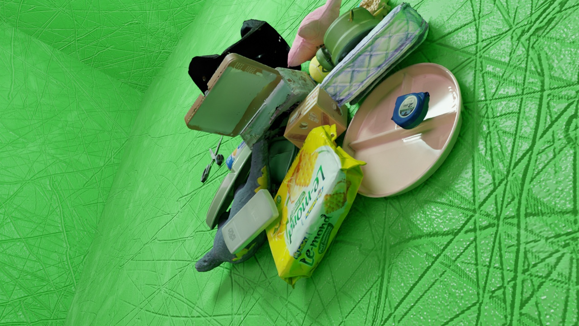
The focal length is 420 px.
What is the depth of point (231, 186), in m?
0.954
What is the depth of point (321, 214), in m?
0.664
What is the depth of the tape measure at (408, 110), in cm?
60.4
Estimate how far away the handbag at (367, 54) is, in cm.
72.6
